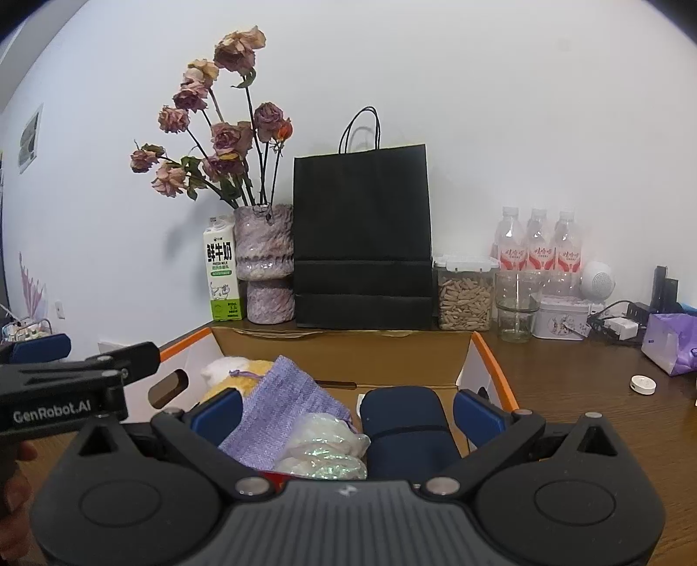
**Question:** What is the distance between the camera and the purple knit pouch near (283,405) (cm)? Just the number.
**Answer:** 27.6

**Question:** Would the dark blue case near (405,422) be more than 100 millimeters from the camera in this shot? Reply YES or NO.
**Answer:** YES

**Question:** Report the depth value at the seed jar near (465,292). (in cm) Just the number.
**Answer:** 52.7

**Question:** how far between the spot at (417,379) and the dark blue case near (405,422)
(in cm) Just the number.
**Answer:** 12.5

